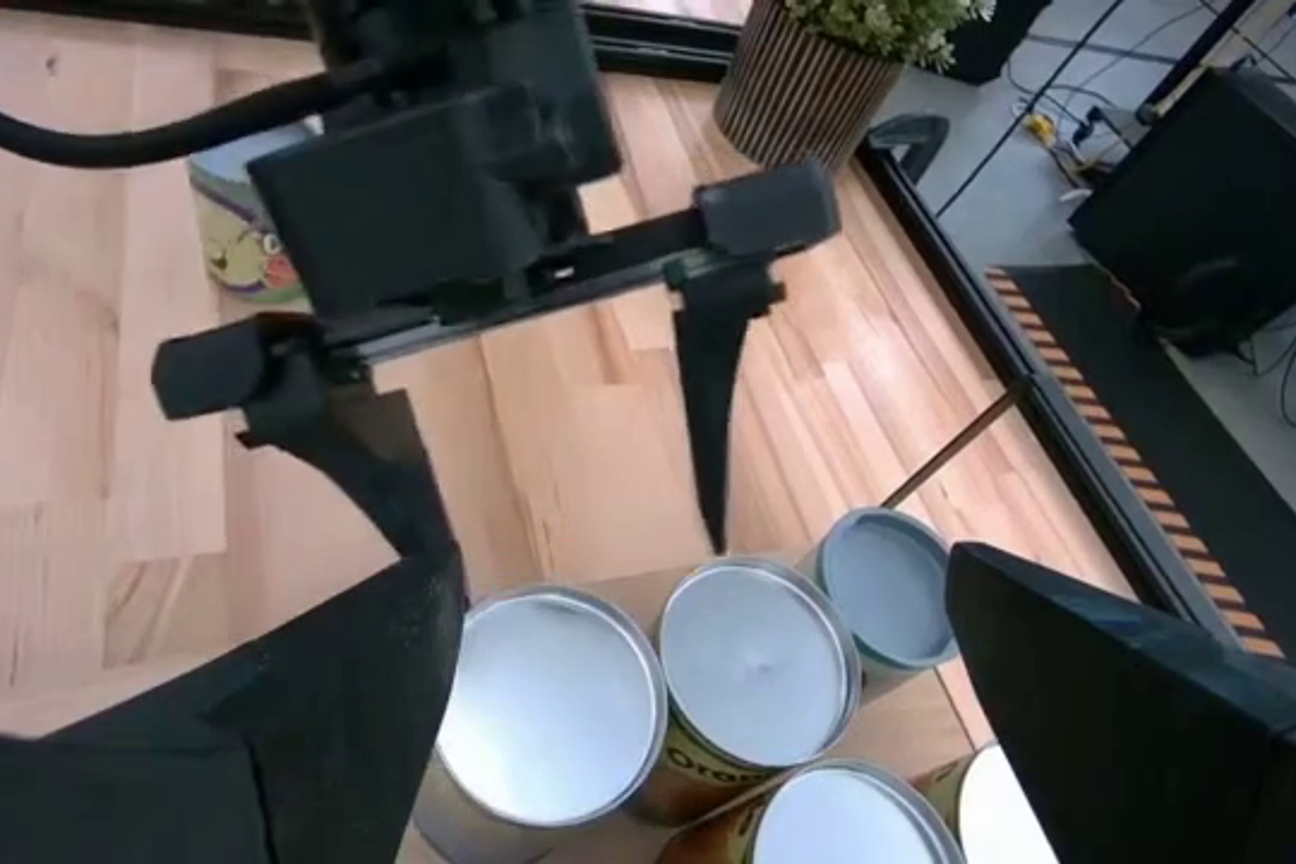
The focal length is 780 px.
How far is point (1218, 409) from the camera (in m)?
2.205
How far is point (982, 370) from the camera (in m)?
0.599
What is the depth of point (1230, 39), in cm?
300.3
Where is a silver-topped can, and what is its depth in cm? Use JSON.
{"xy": [877, 565], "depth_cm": 30.2}
